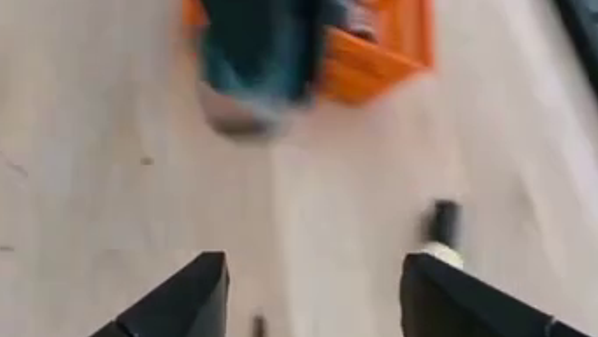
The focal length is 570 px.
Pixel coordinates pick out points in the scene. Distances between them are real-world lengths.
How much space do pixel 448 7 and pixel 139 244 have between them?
326 mm

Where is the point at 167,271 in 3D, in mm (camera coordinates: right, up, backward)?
(-61, -48, -260)

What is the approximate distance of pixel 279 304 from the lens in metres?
0.275

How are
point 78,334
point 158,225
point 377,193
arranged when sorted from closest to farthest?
point 78,334 < point 158,225 < point 377,193

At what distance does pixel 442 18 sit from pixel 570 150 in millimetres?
138

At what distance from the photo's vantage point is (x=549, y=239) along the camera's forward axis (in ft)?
1.246

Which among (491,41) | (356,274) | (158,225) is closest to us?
(158,225)

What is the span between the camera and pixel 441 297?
0.291 feet

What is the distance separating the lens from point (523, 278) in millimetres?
352

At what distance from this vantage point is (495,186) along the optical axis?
0.383 m

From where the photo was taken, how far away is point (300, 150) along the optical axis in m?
0.329

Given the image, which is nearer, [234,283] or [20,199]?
[20,199]

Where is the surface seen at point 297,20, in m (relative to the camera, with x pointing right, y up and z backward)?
(-0.001, 0.035, -0.136)

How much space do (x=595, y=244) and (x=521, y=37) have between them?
187 mm

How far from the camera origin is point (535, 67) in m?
0.476

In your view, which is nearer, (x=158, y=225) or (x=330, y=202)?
(x=158, y=225)

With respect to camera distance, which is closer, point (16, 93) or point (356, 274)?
point (16, 93)

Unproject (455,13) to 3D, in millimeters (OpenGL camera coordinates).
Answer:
(123, 124, -466)

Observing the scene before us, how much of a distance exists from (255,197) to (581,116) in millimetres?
302

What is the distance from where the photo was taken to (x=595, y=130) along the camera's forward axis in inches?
18.33

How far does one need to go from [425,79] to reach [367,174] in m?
0.106

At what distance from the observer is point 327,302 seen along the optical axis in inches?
11.30

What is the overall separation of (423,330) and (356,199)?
0.769ft
